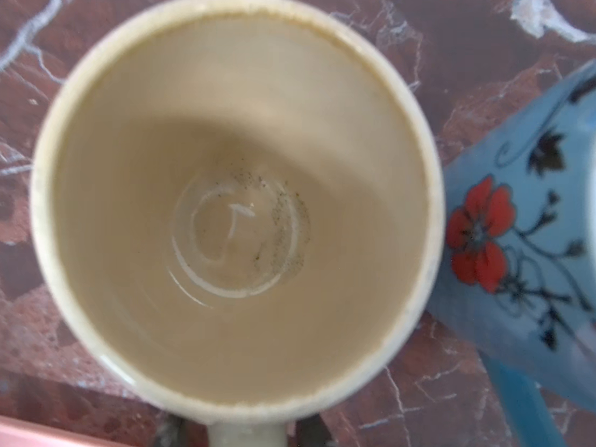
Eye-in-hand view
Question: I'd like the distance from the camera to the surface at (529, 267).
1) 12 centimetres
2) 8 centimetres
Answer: 2) 8 centimetres

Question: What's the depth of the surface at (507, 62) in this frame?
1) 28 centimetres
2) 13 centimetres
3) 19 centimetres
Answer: 3) 19 centimetres

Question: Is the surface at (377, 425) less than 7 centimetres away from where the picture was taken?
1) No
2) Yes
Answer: 1) No

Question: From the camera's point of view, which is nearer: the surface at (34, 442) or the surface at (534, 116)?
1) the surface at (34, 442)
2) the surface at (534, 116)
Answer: 2) the surface at (534, 116)

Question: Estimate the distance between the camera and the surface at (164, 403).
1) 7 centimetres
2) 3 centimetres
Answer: 1) 7 centimetres

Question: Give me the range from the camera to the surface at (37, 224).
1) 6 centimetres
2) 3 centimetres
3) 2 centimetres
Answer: 1) 6 centimetres

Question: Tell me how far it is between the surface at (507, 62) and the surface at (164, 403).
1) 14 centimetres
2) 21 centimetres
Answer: 2) 21 centimetres

